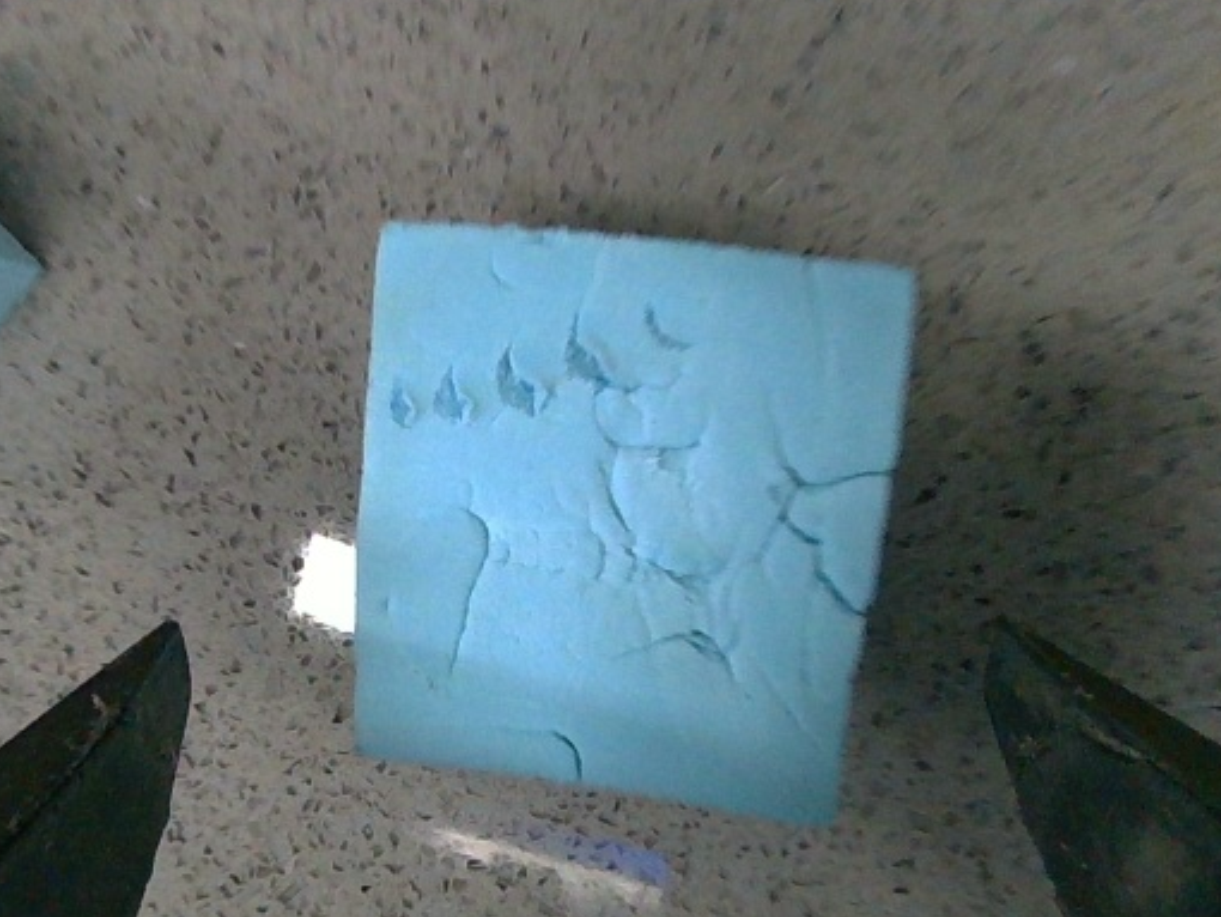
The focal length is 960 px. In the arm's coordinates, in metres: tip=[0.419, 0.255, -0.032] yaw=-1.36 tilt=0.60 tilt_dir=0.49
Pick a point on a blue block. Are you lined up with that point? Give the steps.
Blue block: pixel (635, 436)
Spot straight below the gripper: (566, 646)
Gap right in the image ≈ 0.007 m
Gap up in the image ≈ 0.022 m
Image right, in the arm's axes = (cos(yaw), sin(yaw)) = (cos(-1.36), sin(-1.36)) = (0.209, -0.978)
Image up, in the arm's axes = (-sin(yaw), cos(yaw)) = (0.978, 0.209)
Move = gap right × image right + gap up × image up = 0.007 × (0.209, -0.978) + 0.022 × (0.978, 0.209) = (0.023, -0.002) m
Goal = tip + move = (0.419, 0.255) + (0.023, -0.002) = (0.442, 0.253) m
Distance to move = √(0.023² + (-0.002)²) = 0.023 m
Lined up (within 0.02 m)? 0.023 ≥ 0.02, so no
